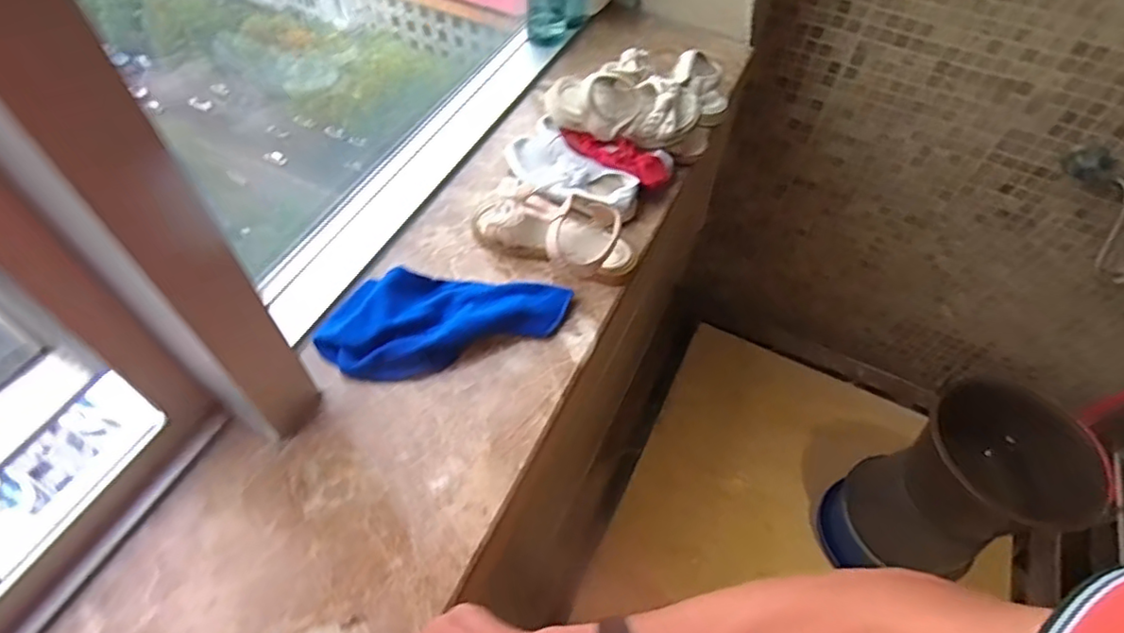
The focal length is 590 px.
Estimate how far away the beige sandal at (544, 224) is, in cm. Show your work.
Edges: (476, 208), (637, 259)
True span ~ 20.0 cm
Span in the image = sqrt((637 - 476)**2 + (259 - 208)**2) = 169 px
Distance from the camera = focal length * true span / span in the image = 590 * 20.0 / 169 = 69.8 cm
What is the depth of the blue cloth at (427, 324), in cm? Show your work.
Edges: (331, 364), (571, 290)
True span ~ 27.2 cm
Span in the image = sqrt((571 - 331)**2 + (364 - 290)**2) = 251 px
Distance from the camera = focal length * true span / span in the image = 590 * 27.2 / 251 = 63.9 cm
